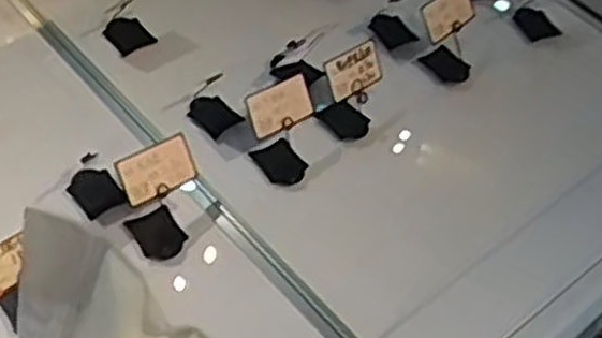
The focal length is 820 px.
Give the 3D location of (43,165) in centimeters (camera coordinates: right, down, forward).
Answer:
(-33.8, -0.5, 105.4)

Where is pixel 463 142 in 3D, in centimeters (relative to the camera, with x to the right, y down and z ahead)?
(21.7, -3.5, 112.8)

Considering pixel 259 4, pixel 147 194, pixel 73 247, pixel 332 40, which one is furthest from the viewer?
pixel 259 4

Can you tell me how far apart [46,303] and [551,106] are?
3.273ft

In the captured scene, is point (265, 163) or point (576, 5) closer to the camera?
point (265, 163)

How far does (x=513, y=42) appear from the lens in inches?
47.29

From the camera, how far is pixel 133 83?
102.1cm

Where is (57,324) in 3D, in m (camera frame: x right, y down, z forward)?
(-0.097, 0.062, 0.317)

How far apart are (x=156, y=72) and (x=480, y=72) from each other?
17.33 inches

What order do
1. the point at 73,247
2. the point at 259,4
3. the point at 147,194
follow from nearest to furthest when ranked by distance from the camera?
1. the point at 73,247
2. the point at 147,194
3. the point at 259,4

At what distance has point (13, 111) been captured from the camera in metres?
1.072

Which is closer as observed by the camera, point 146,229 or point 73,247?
point 73,247

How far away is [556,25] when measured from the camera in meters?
1.237

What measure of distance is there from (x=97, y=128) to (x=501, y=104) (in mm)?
556

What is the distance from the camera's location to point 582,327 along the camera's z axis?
870 mm

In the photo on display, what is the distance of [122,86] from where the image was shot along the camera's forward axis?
1015mm

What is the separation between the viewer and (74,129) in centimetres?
103.3

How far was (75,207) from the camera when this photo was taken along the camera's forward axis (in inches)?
35.50

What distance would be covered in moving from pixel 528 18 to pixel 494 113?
0.160 metres

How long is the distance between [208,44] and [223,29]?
3.8cm

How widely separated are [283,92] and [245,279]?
21.2 centimetres

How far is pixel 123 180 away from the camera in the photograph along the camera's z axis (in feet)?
2.729

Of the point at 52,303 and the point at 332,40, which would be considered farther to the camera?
the point at 332,40
